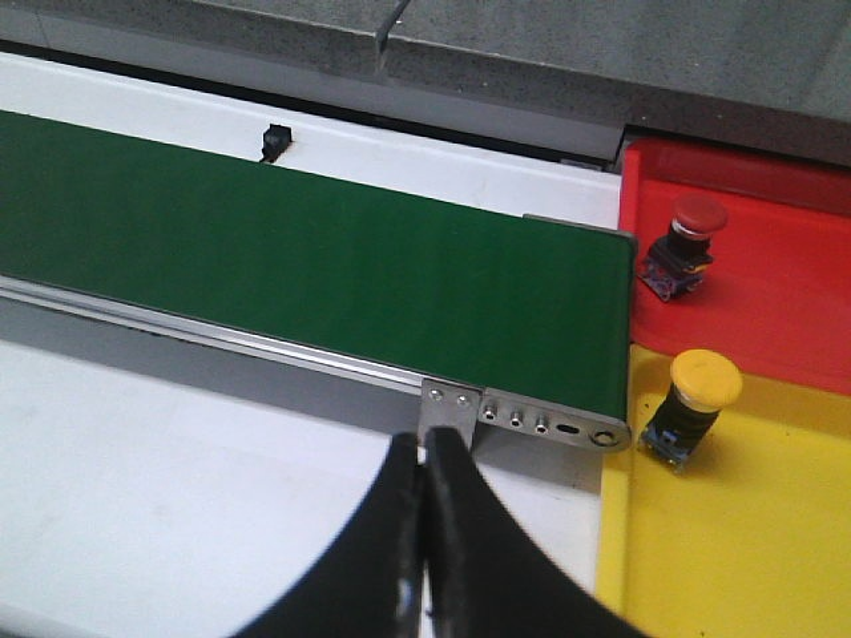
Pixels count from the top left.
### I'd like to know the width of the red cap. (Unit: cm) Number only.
3.5

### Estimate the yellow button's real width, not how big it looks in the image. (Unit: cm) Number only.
3.7

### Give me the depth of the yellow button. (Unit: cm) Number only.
35.5

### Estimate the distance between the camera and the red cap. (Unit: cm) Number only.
44.9

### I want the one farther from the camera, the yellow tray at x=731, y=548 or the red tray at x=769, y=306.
red tray

